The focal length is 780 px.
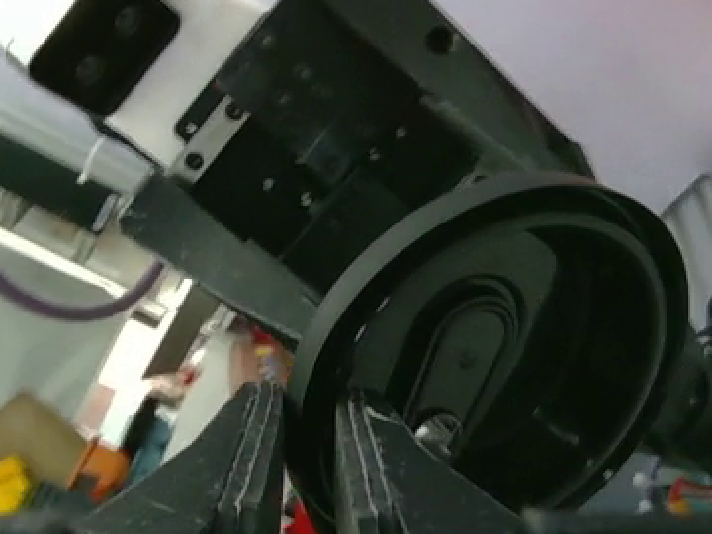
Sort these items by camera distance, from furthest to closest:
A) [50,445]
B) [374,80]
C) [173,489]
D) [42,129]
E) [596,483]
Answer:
[50,445]
[42,129]
[374,80]
[596,483]
[173,489]

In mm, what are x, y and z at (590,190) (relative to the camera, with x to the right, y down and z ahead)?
(41, -13, 138)

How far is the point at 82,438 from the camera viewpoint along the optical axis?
7.216ft

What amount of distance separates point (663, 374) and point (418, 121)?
118 millimetres

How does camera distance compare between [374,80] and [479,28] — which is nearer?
[374,80]

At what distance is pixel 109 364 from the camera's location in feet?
8.61

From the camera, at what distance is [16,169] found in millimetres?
953

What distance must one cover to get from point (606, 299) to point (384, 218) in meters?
0.10

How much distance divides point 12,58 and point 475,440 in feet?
0.52

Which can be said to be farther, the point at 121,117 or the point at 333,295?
the point at 121,117

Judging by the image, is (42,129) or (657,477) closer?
(657,477)

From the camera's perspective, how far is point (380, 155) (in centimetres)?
25.0

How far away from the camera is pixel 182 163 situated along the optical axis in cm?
24.0

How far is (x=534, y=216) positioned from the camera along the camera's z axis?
0.442 feet

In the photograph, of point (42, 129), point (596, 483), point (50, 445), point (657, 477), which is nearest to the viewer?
point (596, 483)

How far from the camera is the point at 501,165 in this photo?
0.21m

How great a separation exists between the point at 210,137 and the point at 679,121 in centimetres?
59.7

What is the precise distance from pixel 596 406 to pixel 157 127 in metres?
0.15

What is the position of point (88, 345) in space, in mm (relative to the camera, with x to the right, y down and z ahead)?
(-1031, 301, 2940)

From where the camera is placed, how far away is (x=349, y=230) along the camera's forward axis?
9.96 inches

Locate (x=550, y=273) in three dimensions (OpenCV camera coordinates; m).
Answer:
(0.039, 0.001, 0.160)

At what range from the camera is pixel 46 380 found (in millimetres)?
2799

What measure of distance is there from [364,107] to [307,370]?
12.9cm
